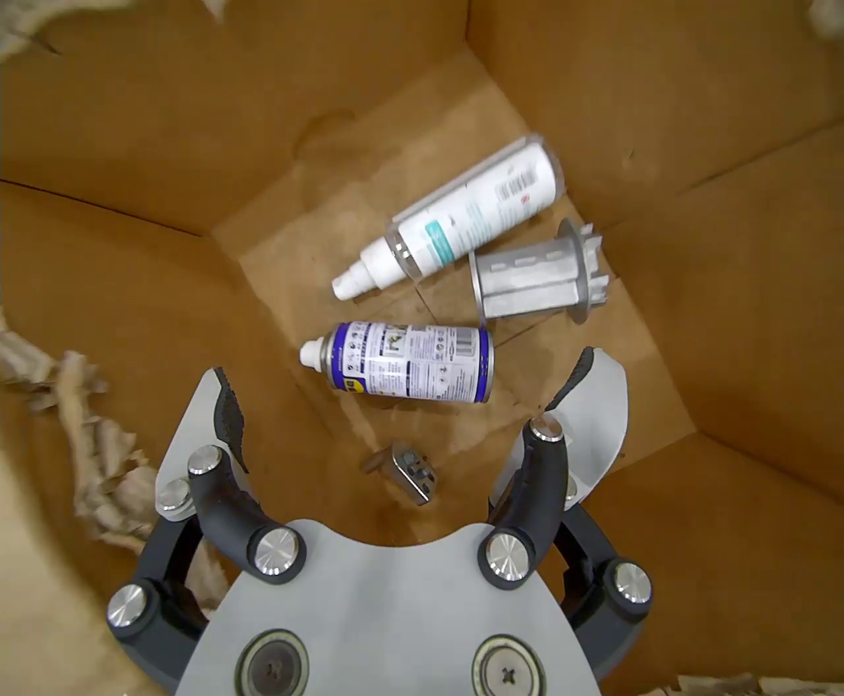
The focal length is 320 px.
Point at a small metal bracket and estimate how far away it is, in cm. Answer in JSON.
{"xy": [409, 471], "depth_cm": 20.4}
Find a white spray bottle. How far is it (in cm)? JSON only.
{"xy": [472, 213], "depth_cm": 16.8}
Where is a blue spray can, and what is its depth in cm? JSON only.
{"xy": [413, 360], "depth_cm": 17.4}
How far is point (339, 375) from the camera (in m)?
0.184
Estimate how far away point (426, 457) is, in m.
0.222
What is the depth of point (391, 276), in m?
0.189
